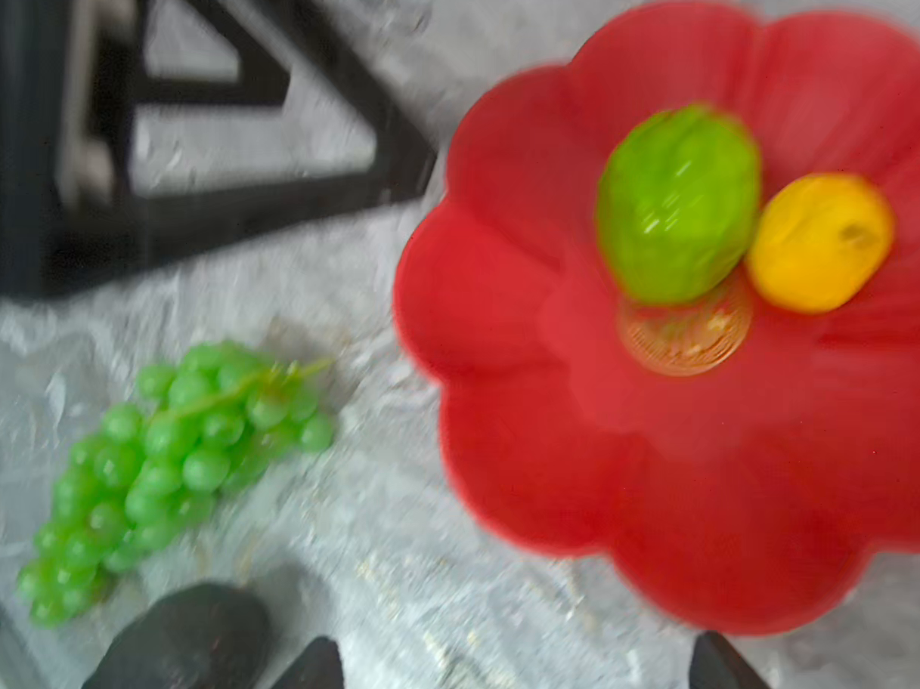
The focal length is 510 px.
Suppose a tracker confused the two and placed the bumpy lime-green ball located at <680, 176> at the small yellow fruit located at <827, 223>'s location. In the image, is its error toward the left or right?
right
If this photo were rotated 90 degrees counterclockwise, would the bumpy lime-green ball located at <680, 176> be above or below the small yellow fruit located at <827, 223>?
below
